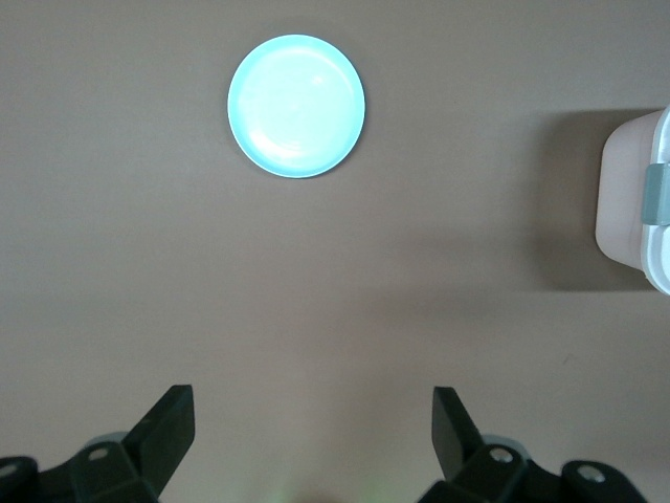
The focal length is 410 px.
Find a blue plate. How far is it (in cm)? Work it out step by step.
Location: (296, 99)
Edge pixels: (296, 35), (296, 177)
Size in pixels = 177 − 35 = 142 px
True size ≈ 18.6 cm
Distance = focal length × true size ÷ size in pixels = 410 × 18.6 ÷ 142 = 53.7 cm
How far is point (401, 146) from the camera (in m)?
0.569
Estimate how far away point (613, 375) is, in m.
0.621
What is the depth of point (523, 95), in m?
0.555
